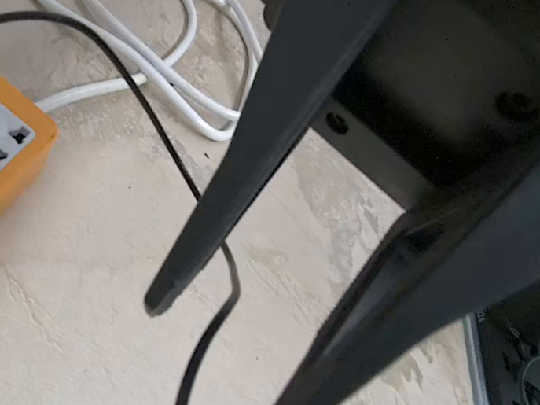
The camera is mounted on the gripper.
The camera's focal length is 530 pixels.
1. What depth does the camera see pixel (128, 103) at?
337mm
2. What's the distance from my viewpoint to pixel (446, 142)?
130mm
3. Less than 200mm between the lens and pixel (348, 384)? (Y/N)
Y
4. In terms of distance to the camera, which is greater: pixel (128, 212) or pixel (398, 352)?
Pixel (128, 212)
5. Does pixel (67, 242) or pixel (326, 237) sit farther from the camera?
Pixel (326, 237)
6. Estimate, in the real 3D scene, the distance from pixel (128, 212) to pixel (446, 142).
201mm
